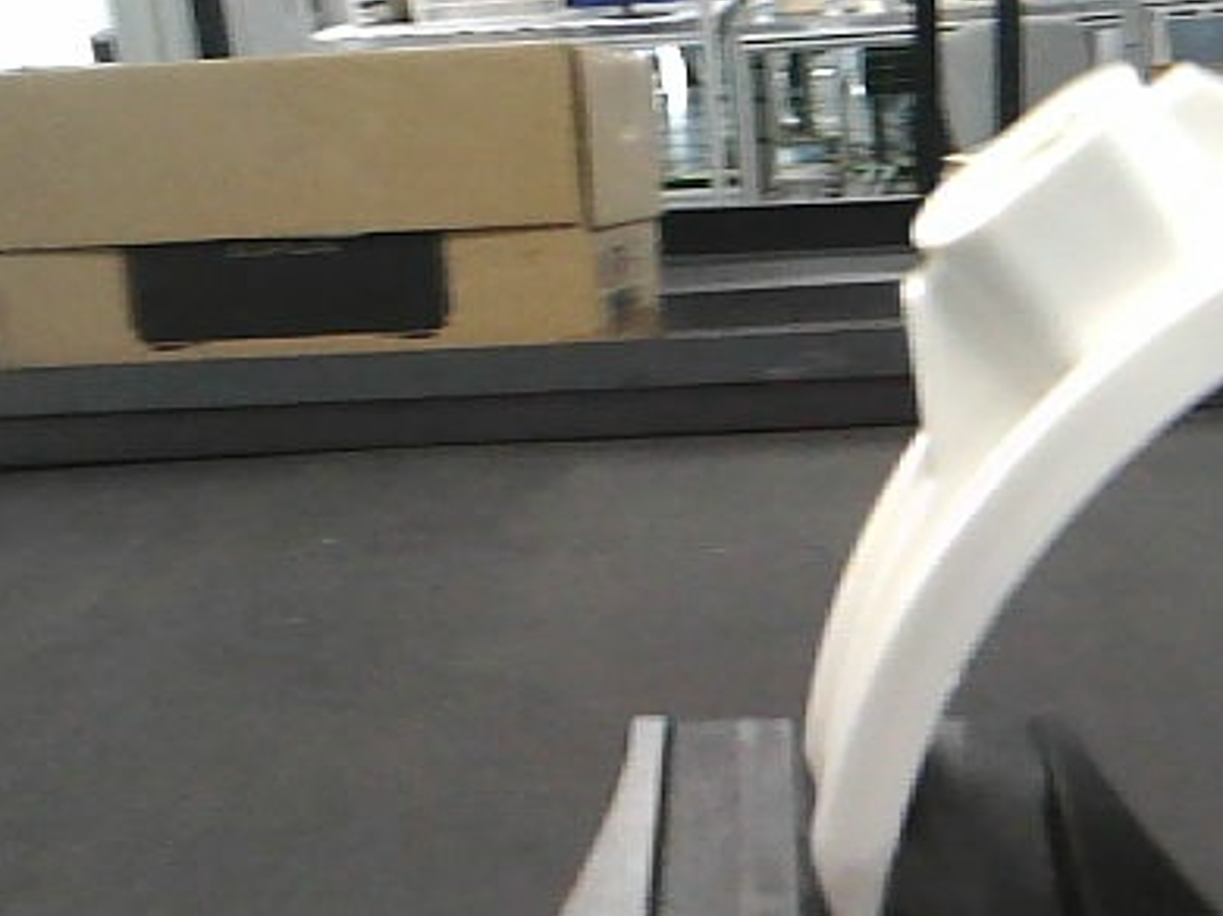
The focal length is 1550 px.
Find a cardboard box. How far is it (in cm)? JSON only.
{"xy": [321, 196], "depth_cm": 115.1}
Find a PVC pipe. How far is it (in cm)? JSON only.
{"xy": [1164, 340], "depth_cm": 8.3}
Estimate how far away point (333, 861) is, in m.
0.663
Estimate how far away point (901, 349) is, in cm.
113.4
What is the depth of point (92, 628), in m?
0.897
